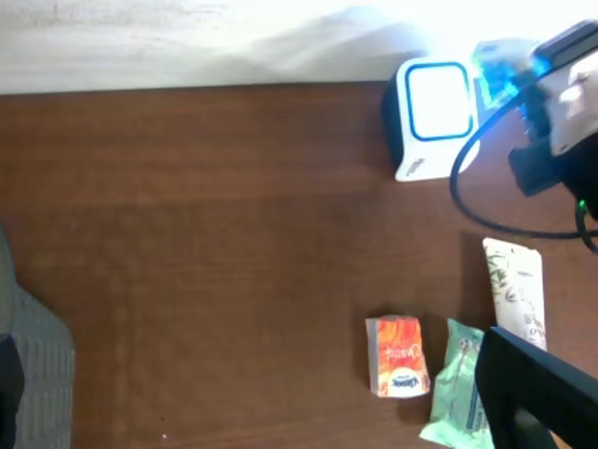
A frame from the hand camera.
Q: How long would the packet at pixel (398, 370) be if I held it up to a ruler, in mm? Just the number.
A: 79
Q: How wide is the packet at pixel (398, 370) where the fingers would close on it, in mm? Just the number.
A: 54
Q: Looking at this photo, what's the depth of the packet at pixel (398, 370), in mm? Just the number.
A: 459
